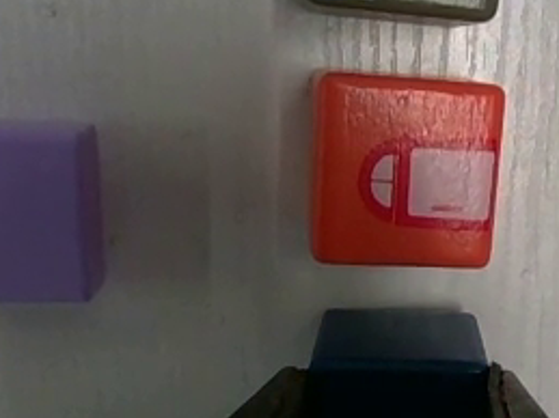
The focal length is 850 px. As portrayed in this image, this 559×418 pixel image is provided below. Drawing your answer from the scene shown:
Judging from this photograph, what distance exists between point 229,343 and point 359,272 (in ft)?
0.10

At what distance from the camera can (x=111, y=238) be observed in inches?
6.53

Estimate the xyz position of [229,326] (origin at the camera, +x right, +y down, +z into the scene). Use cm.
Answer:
(-0.9, 2.3, 16.9)

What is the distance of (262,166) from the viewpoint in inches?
6.42

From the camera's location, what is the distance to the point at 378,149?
133 millimetres

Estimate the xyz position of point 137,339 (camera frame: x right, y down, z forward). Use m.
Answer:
(-0.027, 0.026, 0.169)

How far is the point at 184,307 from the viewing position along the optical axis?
0.17m

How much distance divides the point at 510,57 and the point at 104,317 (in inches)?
3.62

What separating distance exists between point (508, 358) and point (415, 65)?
62 millimetres

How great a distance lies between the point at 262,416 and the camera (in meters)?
0.12

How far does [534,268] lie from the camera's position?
0.17 metres

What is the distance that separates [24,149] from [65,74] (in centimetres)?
1.9

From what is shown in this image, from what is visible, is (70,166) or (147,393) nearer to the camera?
(70,166)

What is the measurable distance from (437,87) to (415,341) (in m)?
0.04

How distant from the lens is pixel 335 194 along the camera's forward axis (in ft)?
0.44

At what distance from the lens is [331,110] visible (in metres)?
0.13

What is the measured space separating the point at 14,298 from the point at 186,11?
0.191ft

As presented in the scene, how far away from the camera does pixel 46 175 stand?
15.0cm

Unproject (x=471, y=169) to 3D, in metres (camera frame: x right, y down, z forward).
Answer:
(0.030, -0.006, 0.133)
